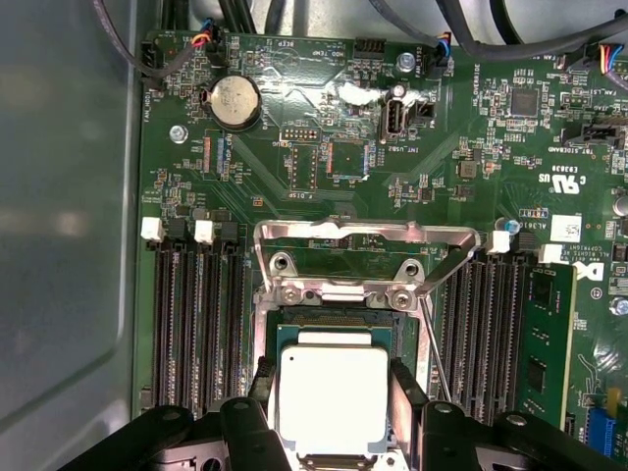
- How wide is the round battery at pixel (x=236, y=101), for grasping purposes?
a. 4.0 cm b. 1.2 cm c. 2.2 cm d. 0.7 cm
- c
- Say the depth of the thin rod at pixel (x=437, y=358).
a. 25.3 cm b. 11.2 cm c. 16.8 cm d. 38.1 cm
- c
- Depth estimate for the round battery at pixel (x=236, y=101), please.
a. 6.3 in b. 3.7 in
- a
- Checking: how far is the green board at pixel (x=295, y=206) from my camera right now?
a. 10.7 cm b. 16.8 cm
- b
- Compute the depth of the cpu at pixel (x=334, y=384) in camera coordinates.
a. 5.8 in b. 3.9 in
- a
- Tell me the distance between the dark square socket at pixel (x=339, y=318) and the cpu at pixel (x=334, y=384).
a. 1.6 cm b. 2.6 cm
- b
